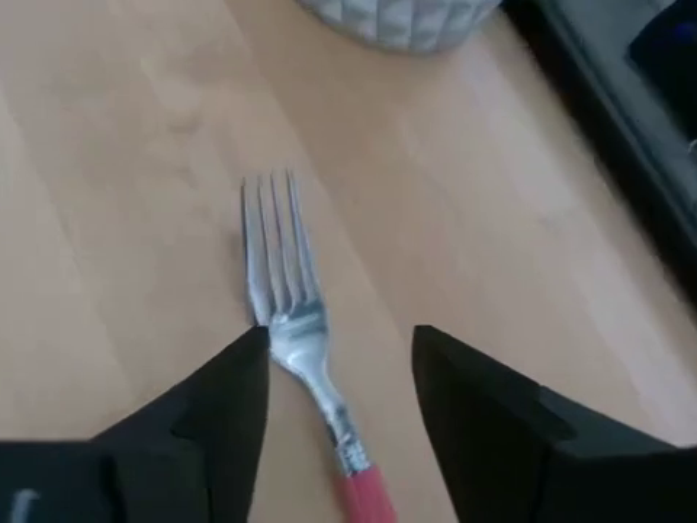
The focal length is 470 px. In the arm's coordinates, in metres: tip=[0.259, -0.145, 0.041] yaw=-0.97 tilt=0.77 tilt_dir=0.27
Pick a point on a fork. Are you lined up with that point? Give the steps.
Fork: pixel (295, 331)
Going straight down, the gripper lands at: (278, 371)
Gap right in the picture ≈ 0.005 m
Gap up in the picture ≈ 0.013 m
Picture right, in the arm's axes = (cos(yaw), sin(yaw)) = (cos(-0.97), sin(-0.97)) = (0.565, -0.825)
Picture up, in the arm's axes = (-sin(yaw), cos(yaw)) = (0.825, 0.565)
Move = gap right * picture right + gap up * picture up = 0.005 * (0.565, -0.825) + 0.013 * (0.825, 0.565) = (0.014, 0.003) m
New position = tip + move = (0.259, -0.145) + (0.014, 0.003) = (0.273, -0.142) m
Distance to move = sqrt(0.014^2 + 0.003^2) = 0.014 m
Lined up (within 0.02 m)? 0.014 < 0.02, so yes
